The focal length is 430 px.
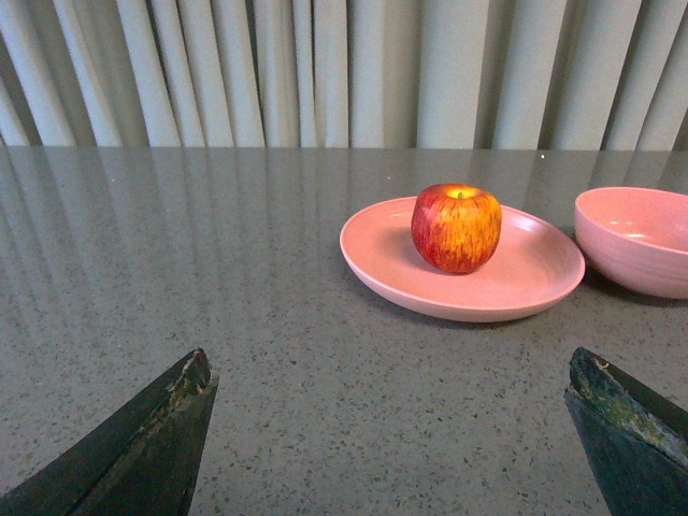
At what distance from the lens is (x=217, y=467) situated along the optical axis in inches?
8.00

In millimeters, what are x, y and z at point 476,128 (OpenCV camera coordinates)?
(226, -230, 725)

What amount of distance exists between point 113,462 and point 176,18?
2.312 ft

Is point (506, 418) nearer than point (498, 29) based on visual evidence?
Yes

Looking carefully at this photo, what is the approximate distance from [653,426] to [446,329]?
0.731 ft

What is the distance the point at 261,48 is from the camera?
63.7 centimetres

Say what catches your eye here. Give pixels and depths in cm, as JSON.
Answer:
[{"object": "plate", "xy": [398, 270], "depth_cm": 35.8}, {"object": "bowl", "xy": [634, 252], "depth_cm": 29.7}, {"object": "apple", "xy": [456, 226], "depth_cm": 31.8}]

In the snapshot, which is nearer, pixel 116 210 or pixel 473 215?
pixel 473 215

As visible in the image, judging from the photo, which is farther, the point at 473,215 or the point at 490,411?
the point at 473,215

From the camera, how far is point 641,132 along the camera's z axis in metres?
0.71

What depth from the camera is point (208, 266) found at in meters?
0.37

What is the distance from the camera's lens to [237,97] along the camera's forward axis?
673 mm

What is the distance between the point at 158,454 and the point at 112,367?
219 mm

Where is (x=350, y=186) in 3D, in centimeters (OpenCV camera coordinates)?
(1.0, -10.1, 55.8)

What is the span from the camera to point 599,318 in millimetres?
308

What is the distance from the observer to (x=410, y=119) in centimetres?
72.2

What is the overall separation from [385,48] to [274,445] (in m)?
0.60

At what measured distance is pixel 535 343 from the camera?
28.3 cm
